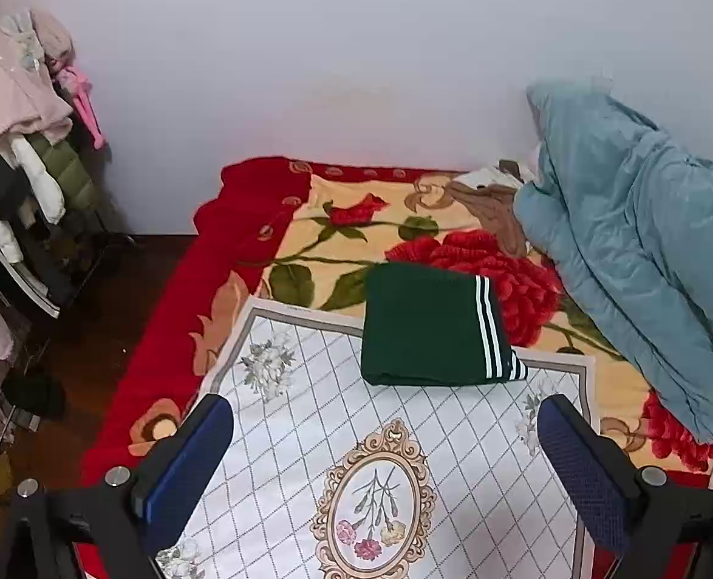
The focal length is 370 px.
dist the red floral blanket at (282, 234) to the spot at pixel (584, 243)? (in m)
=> 0.839 m
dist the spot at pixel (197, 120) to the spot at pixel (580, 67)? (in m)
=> 1.383 m
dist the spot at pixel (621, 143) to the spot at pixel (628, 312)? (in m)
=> 0.452 m
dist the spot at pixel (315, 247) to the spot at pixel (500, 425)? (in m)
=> 0.670 m
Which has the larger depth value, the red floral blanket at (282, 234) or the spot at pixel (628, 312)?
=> The red floral blanket at (282, 234)
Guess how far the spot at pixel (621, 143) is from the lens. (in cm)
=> 75.3 cm
